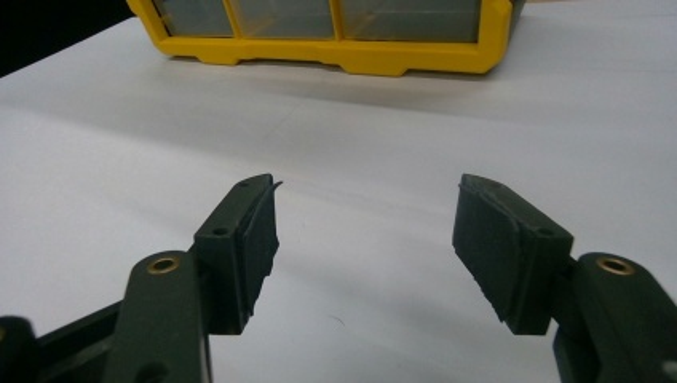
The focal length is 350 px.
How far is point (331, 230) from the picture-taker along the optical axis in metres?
0.18

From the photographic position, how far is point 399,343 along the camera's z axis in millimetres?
137

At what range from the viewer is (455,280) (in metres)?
0.15

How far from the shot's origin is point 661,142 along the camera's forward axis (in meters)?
0.19

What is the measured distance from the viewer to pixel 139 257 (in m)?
0.19

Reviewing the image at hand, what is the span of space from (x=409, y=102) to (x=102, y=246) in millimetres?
226

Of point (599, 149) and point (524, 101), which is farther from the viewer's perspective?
point (524, 101)

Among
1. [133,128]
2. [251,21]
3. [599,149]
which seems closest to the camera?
[599,149]

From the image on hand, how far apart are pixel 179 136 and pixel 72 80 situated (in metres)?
0.27

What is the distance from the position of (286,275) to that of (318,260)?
1.7 cm

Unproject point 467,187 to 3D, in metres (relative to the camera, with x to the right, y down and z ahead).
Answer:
(0.037, -0.001, 0.098)

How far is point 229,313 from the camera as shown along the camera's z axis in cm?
7.6

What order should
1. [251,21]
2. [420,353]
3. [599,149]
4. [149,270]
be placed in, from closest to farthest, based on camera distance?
[149,270], [420,353], [599,149], [251,21]

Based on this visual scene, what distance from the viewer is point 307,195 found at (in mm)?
208

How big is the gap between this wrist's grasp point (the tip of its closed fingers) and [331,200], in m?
0.09

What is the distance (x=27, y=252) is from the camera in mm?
211

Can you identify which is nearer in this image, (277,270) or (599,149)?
(277,270)

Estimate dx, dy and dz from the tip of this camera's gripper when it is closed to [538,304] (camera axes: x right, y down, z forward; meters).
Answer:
(0.035, 0.018, -0.037)

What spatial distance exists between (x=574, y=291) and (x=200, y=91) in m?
0.35

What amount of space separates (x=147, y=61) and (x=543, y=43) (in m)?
0.45

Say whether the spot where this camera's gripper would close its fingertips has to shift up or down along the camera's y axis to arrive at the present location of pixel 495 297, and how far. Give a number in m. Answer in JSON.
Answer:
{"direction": "down", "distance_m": 0.019}

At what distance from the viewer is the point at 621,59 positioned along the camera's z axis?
0.26 meters

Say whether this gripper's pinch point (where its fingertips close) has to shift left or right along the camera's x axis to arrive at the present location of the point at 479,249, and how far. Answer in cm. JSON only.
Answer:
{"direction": "right", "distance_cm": 2.9}

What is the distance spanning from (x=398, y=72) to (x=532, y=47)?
0.12 m

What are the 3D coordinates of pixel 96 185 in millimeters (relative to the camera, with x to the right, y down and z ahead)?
(-177, -4, 253)

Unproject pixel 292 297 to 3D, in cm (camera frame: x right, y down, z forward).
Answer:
(-2.1, 4.9, 16.0)

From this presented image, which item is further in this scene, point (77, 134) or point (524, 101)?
point (77, 134)
